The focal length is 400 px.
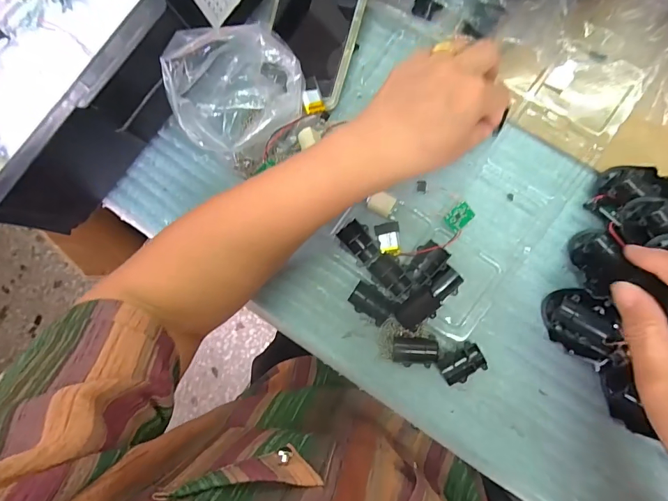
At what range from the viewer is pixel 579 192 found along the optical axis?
0.345m

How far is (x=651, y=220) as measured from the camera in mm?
298

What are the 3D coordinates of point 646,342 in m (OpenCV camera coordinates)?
(0.179, 0.053, 0.229)

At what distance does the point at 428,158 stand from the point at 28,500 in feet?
0.884

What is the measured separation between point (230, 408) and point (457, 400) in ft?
0.628

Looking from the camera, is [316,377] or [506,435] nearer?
[506,435]

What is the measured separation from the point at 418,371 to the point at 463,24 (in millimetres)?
305

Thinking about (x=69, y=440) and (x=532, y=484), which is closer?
(x=69, y=440)

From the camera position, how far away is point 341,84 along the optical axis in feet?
1.193

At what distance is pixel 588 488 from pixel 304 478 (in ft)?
0.819

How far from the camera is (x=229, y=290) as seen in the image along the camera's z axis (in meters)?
0.283

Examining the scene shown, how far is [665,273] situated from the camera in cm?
22.9

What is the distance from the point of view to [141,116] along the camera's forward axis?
0.331m

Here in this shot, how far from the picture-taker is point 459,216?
13.63 inches

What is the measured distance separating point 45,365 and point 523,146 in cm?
38.5

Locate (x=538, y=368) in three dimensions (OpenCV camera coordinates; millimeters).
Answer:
(173, 100, 338)

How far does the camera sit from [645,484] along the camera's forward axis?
31.3cm

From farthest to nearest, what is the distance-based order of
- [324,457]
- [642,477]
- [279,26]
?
[279,26]
[642,477]
[324,457]

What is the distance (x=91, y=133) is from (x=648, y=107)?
453mm

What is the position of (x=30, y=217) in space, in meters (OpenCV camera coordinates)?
(-0.246, -0.027, 0.324)

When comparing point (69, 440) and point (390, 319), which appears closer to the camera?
point (69, 440)

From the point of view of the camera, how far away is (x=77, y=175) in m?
0.341

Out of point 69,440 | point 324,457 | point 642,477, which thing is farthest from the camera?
point 642,477
